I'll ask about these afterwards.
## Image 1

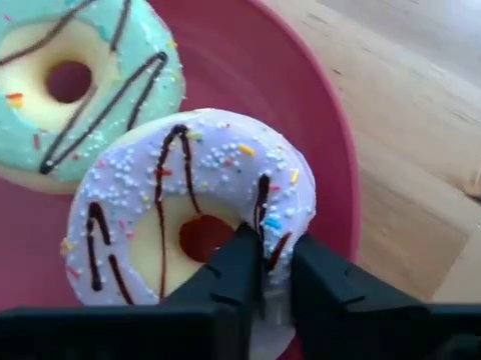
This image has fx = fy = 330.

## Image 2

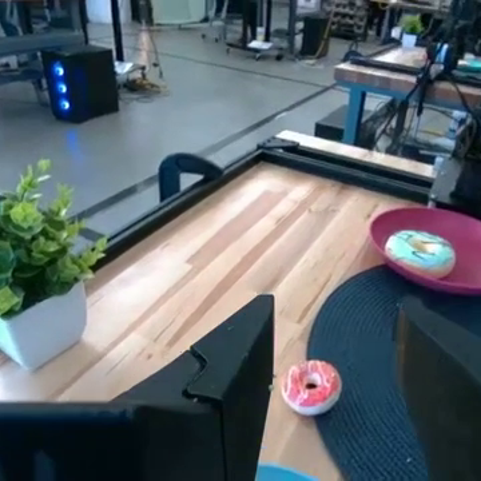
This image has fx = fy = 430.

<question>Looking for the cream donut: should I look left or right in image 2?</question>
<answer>Right.</answer>
